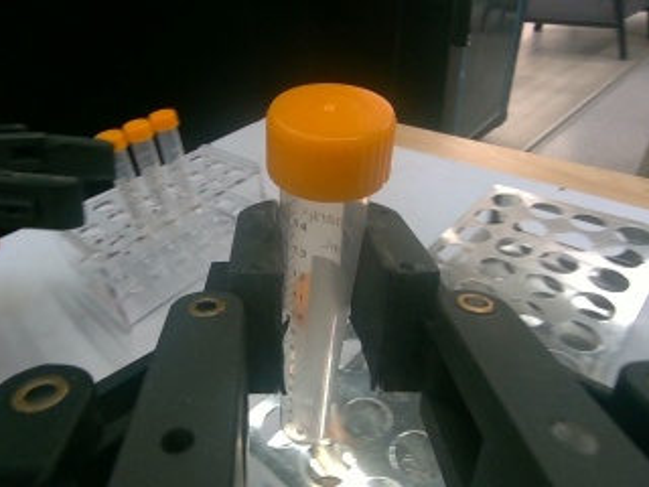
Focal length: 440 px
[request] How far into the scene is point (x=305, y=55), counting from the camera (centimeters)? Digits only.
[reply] 138.1
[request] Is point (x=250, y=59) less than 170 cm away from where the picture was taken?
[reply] yes
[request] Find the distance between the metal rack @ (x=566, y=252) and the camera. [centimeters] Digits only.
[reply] 25.3
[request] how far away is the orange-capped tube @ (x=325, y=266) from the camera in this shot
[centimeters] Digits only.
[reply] 8.1
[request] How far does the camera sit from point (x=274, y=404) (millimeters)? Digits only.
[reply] 185
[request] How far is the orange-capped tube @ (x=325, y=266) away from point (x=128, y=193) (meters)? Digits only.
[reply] 0.307
